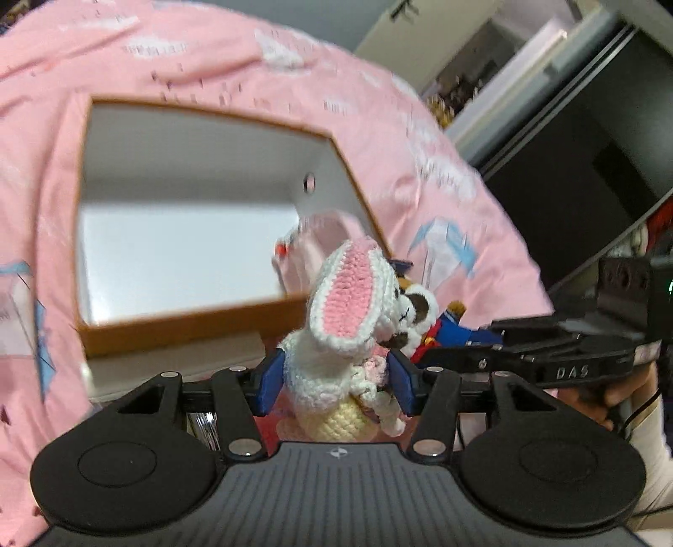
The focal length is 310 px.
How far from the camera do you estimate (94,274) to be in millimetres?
235

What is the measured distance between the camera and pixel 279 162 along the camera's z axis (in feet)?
1.297

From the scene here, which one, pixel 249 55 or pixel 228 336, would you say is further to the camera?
pixel 249 55

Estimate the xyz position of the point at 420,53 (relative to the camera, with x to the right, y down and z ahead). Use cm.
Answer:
(65.6, -182.5, 195.4)

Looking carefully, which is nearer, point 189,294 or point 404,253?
point 189,294

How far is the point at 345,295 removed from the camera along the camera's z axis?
12.8cm

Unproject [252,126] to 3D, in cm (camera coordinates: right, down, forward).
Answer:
(-9.7, -17.7, 31.5)

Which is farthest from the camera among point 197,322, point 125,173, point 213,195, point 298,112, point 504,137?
point 504,137

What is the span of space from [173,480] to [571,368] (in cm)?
18.4

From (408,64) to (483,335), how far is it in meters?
2.585

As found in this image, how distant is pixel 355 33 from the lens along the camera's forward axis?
1729mm

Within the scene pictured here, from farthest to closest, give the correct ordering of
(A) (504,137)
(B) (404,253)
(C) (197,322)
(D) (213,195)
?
(A) (504,137), (B) (404,253), (D) (213,195), (C) (197,322)

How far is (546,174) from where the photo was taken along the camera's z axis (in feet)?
5.349

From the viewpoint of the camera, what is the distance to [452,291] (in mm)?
400

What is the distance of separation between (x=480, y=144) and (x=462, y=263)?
2078 millimetres

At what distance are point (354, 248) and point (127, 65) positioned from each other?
595 mm

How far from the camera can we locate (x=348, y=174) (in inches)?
14.58

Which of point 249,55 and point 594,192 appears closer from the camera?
point 249,55

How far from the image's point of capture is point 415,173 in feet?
1.662

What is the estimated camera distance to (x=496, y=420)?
0.231ft

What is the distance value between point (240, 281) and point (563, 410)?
0.324 metres

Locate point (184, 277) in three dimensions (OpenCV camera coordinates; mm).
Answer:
(-159, -5, 298)

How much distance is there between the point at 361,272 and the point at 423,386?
0.180ft
